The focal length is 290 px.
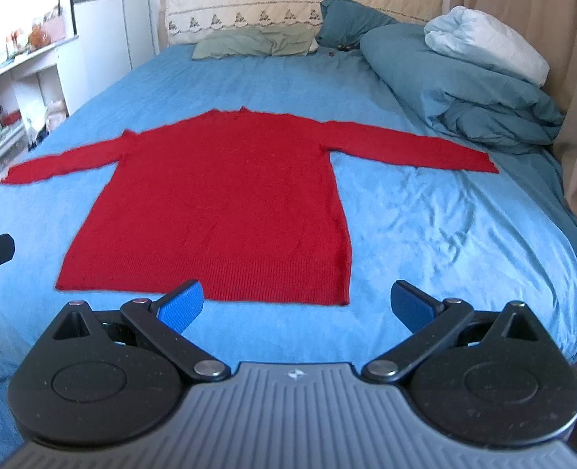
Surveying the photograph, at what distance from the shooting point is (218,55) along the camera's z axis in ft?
4.19

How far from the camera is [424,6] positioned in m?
1.28

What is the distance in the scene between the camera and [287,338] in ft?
1.01

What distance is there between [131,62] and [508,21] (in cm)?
193.1

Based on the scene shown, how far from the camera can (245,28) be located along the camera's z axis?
1.45 m

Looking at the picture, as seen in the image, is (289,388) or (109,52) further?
(109,52)

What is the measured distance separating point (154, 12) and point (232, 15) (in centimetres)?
62.4

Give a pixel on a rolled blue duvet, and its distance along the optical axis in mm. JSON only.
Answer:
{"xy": [464, 88], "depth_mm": 596}

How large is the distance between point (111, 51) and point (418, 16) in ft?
6.01

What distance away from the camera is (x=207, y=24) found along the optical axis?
143.5cm

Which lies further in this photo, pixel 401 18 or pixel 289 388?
pixel 401 18

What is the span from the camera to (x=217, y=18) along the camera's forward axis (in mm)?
1416

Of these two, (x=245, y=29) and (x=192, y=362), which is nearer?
(x=192, y=362)

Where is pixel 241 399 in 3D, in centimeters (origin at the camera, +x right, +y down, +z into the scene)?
(-0.9, 3.3, 5.1)

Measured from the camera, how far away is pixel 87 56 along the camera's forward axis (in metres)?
0.94

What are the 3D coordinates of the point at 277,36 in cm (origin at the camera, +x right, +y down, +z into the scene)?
(-6.9, -108.9, 135.6)

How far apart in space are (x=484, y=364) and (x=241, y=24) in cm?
193.5

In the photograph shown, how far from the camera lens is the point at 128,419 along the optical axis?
4.1 centimetres
